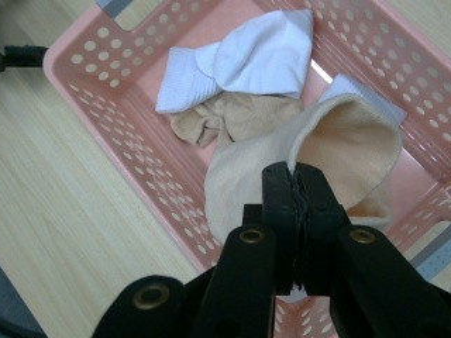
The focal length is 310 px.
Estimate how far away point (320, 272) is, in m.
0.080
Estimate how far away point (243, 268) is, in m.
0.062
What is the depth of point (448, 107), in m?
0.216
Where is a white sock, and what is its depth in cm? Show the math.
Pixel: (261, 57)
Edge pixels: (165, 69), (310, 51)
Span in pixels = √((310 − 165)² + (69 − 51)²) = 146 px
Real span ≈ 13.7 cm
Distance from the camera = focal length × real span ÷ span in pixels = 310 × 13.7 ÷ 146 = 29.1 cm
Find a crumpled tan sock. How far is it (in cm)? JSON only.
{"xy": [237, 117], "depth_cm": 27.0}
